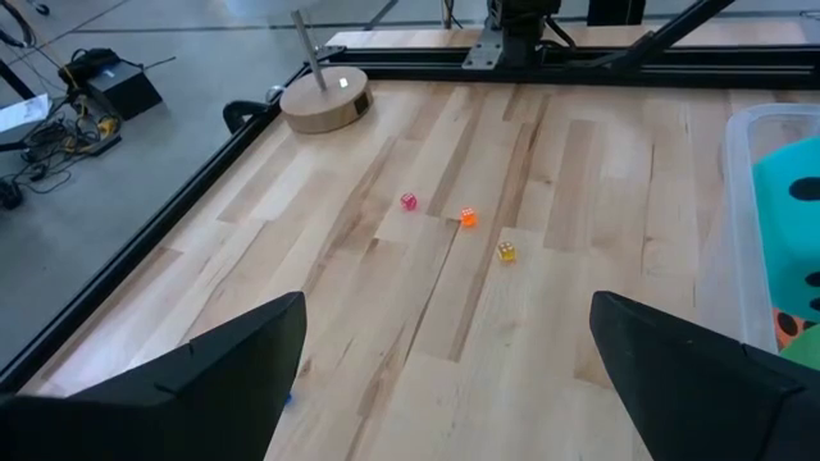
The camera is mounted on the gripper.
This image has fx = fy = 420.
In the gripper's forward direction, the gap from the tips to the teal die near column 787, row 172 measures 12 cm.
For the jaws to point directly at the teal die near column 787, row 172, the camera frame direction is up.
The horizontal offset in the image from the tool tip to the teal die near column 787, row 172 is 19 cm right.
